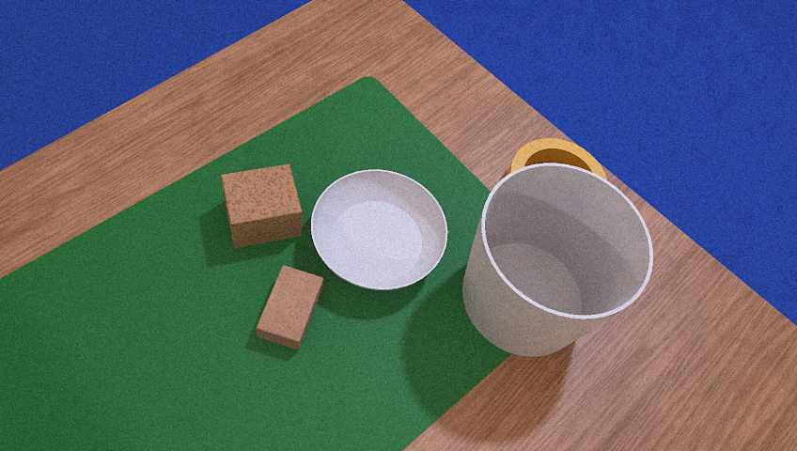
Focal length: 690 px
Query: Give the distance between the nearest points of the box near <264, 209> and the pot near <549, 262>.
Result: Approximately 15.2 cm.
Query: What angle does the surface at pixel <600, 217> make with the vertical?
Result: Approximately 5°.
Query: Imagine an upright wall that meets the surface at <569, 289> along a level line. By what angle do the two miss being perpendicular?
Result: Approximately 0°.
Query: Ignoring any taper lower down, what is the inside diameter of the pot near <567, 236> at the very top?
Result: Approximately 13.5 cm.
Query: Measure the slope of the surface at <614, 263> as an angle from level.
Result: Approximately 84°.
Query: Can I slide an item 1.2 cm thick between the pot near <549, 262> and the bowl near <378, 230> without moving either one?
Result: Yes.
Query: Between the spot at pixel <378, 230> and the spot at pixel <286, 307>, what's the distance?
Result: Approximately 12.1 cm.
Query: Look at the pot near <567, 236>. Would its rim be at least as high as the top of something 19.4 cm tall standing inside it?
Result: No.
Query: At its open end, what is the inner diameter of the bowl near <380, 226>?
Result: Approximately 12.2 cm.
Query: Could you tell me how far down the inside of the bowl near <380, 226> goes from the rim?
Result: Approximately 2.6 cm.
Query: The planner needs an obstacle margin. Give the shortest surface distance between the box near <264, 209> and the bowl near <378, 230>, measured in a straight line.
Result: Approximately 0.8 cm.
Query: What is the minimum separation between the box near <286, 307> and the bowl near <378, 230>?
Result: Approximately 0.9 cm.
